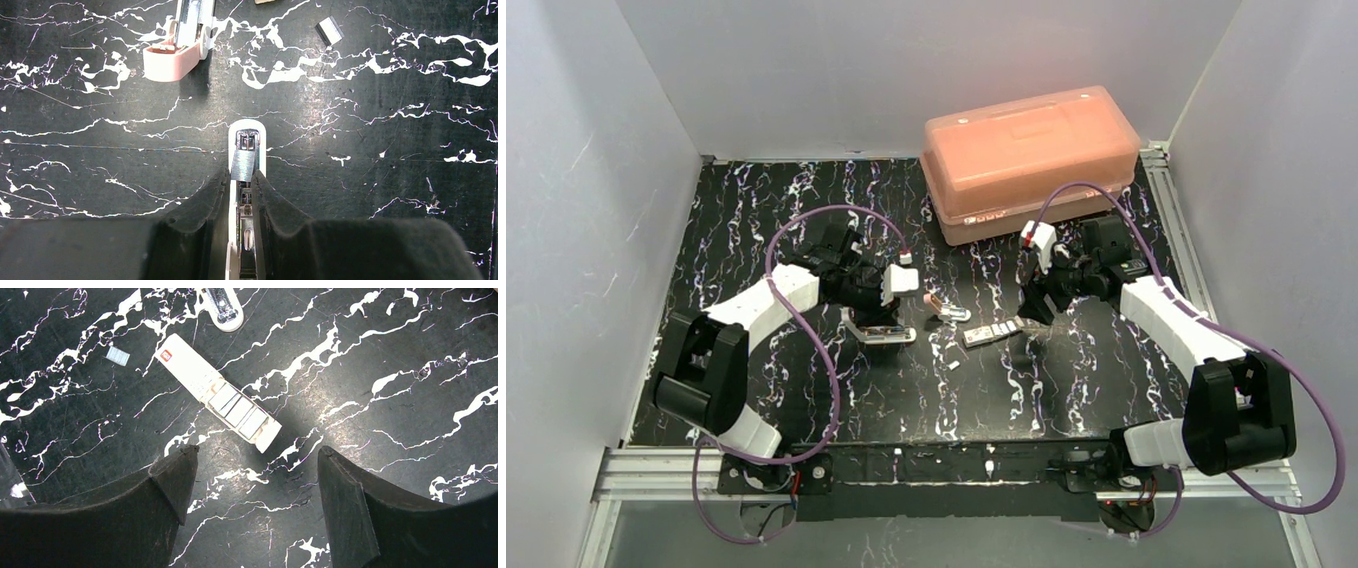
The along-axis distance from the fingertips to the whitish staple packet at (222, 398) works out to 8.2 centimetres.
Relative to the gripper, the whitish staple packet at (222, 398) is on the left.
